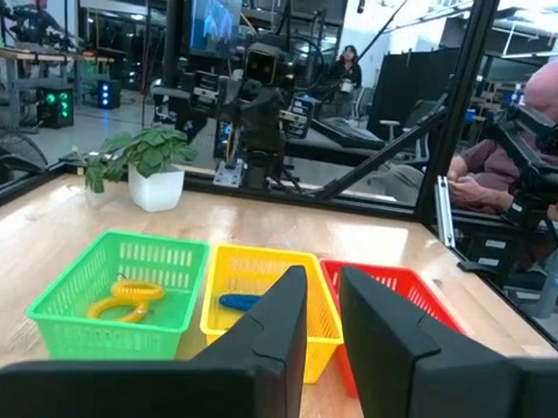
**how far is the green basket at x=152, y=259 in front of gripper along the direction its pointing
Give it in centimetres. Digits only.**
26.5

**Still short of the blue keychain at x=235, y=301 after the jaws advance 40 cm straight ahead?**
no

**Operator question: is the blue keychain at x=235, y=301 to the gripper's left in this view?**
yes

**Does the robot need to move its hand up or down, as its camera sees things, to point at the blue keychain at x=235, y=301?**
down

